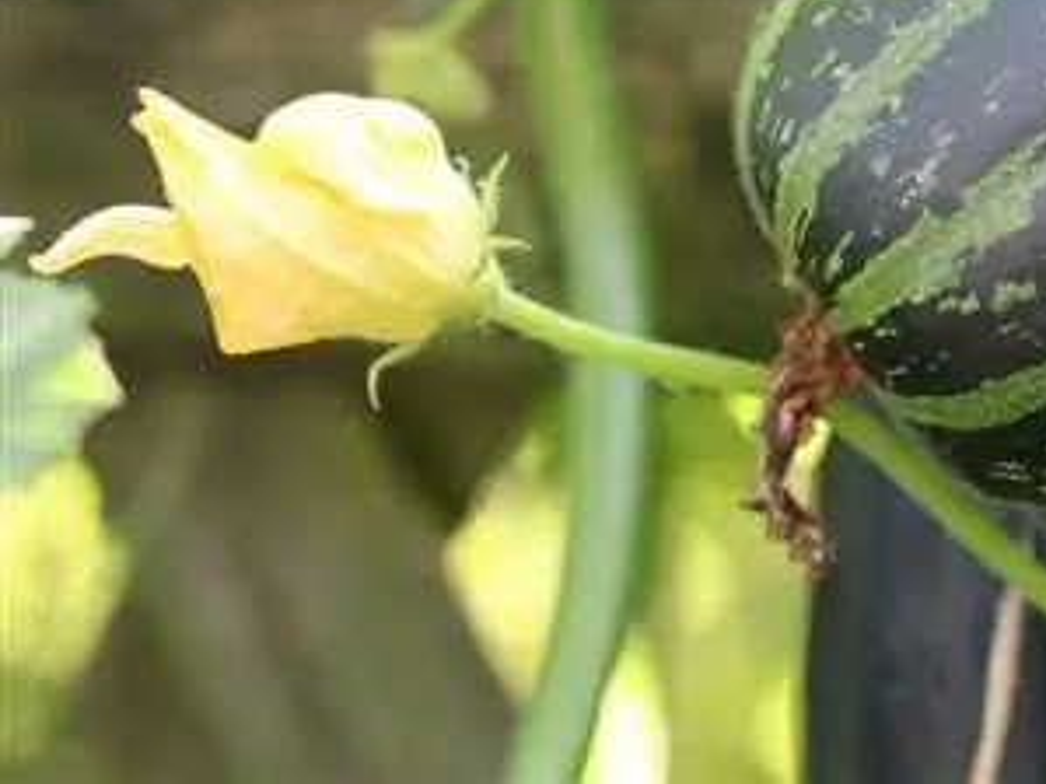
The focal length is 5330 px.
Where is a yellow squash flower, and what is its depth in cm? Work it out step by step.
Location: (306, 222)
Opposite edges: (40, 253), (491, 239)
Span in the image = sqrt((491 - 40)**2 + (253 - 239)**2) = 451 px
Actual span ~ 6.4 cm
Distance = focal length * actual span / span in the image = 5330 * 6.4 / 451 = 75.6 cm
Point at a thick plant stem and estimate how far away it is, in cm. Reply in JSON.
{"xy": [942, 512], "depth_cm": 80.6}
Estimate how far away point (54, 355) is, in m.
0.787
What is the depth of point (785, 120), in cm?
80.1
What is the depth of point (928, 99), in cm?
78.5
